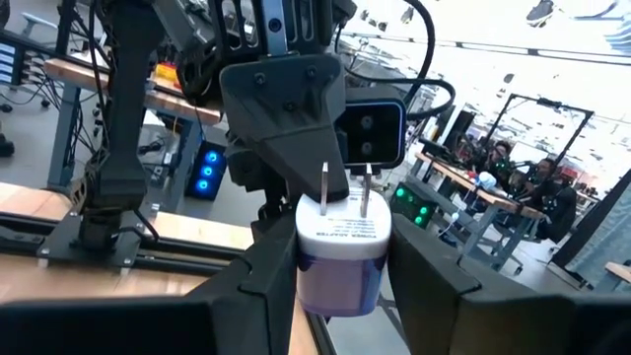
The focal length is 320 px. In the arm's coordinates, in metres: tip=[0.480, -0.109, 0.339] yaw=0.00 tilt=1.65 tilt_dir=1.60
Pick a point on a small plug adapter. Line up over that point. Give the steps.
Small plug adapter: at (340, 250)
Going straight down, the gripper lands at: (345, 229)
Gap right in the image ≈ -0.004 m
Gap up in the image ≈ -0.017 m
Image right, in the arm's axes = (cos(yaw), sin(yaw)) = (cos(0.00), sin(0.00)) = (1.000, 0.000)
Image up, in the arm's axes = (-sin(yaw), cos(yaw)) = (0.000, 1.000)
Move = gap right × image right + gap up × image up = -0.004 × (1.000, 0.000) + (-0.017) × (0.000, 1.000) = (-0.004, -0.017) m
New position = tip + move = (0.480, -0.109) + (-0.004, -0.017) = (0.476, -0.126) m
Distance to move = √((-0.004)² + (-0.017)²) = 0.017 m
Lined up to begin with (within 0.02 m)? 0.017 < 0.02, so yes
